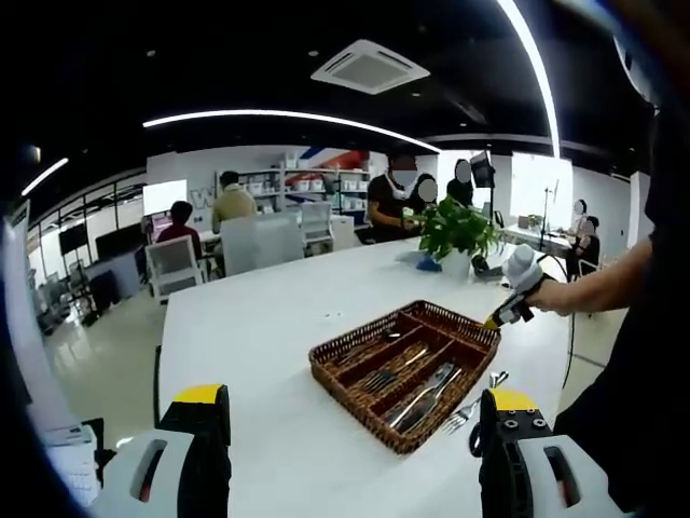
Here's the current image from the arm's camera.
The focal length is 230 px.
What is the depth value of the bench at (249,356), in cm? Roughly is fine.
Somewhere near 45 centimetres.
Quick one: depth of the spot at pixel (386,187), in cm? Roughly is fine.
Approximately 160 centimetres.
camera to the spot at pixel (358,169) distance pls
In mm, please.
I'd say 5354 millimetres.
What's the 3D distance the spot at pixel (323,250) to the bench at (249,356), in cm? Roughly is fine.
Close to 262 centimetres.
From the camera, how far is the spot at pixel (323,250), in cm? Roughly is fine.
300 centimetres or so.
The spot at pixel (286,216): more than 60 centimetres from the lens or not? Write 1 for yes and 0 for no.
1
